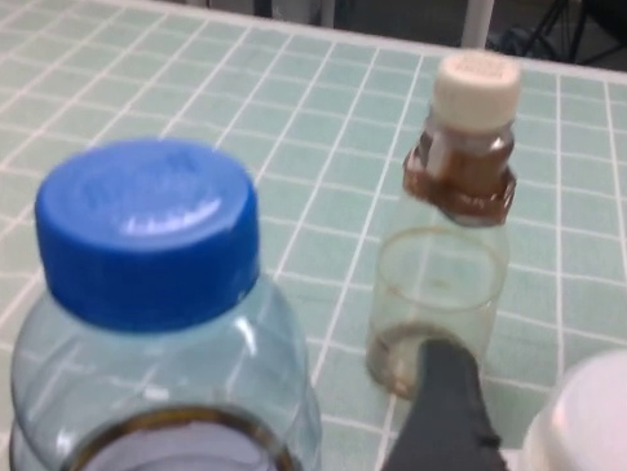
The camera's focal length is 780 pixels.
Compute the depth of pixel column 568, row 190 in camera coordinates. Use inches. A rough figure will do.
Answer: 20 in
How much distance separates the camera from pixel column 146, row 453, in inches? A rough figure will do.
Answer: 6 in
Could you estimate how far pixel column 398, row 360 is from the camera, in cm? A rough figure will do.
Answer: 35 cm
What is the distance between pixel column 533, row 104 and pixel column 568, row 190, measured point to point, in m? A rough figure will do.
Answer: 0.11 m
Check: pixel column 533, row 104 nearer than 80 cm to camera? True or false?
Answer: True
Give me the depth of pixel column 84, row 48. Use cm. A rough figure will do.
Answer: 63 cm
